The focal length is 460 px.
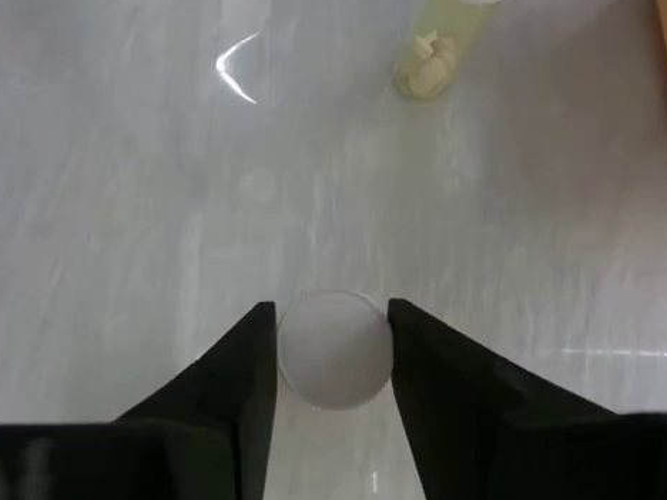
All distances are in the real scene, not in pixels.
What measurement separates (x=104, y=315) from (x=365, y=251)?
9.3 cm

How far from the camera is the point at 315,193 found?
172 millimetres

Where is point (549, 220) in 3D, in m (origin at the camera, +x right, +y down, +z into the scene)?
(0.081, -0.011, 0.181)

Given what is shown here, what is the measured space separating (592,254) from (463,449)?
13.2 cm

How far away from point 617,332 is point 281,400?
122 mm

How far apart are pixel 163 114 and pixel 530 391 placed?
0.157 m

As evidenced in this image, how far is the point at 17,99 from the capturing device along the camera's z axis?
0.167 meters

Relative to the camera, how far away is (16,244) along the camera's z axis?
15.4cm

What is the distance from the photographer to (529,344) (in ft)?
0.552

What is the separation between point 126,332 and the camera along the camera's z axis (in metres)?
0.152

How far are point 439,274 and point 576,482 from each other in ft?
0.397

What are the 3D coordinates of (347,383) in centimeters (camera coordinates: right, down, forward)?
(0.3, 2.8, 9.9)

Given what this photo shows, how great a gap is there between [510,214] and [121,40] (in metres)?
0.166

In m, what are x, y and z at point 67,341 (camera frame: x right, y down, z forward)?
(-0.089, 0.031, 0.149)

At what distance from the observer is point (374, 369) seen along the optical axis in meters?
0.100

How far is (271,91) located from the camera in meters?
0.180

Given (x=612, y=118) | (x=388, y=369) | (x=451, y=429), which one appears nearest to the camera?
(x=451, y=429)

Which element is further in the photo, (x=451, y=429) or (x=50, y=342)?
(x=50, y=342)

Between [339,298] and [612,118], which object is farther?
[612,118]

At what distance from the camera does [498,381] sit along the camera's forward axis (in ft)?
0.235

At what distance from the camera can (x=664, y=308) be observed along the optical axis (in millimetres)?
178

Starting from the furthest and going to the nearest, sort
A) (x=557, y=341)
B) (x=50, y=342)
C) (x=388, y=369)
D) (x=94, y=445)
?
1. (x=557, y=341)
2. (x=50, y=342)
3. (x=388, y=369)
4. (x=94, y=445)

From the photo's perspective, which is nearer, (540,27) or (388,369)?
(388,369)
